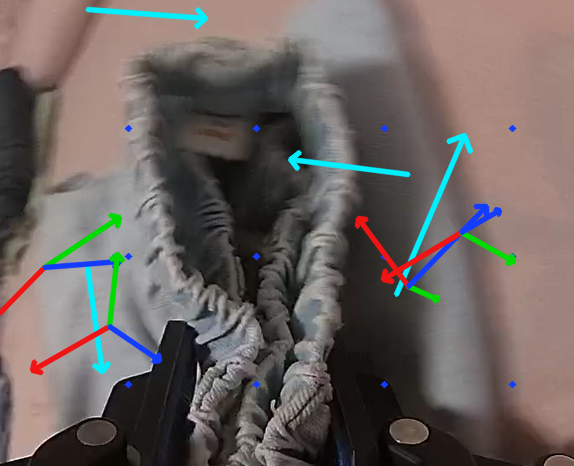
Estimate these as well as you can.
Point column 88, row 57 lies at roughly 50.0 cm from the camera.
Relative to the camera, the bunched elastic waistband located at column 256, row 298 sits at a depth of 11.7 cm.
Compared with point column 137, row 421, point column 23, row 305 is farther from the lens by 48.2 cm.
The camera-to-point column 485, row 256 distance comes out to 9.9 cm.
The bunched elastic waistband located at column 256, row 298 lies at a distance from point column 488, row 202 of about 5.5 cm.
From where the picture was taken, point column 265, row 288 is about 11.5 cm away.
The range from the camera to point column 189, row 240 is 11.4 cm.
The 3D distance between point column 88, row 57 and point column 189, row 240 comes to 46.8 cm.
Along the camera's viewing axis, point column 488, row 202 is 10.1 cm out.
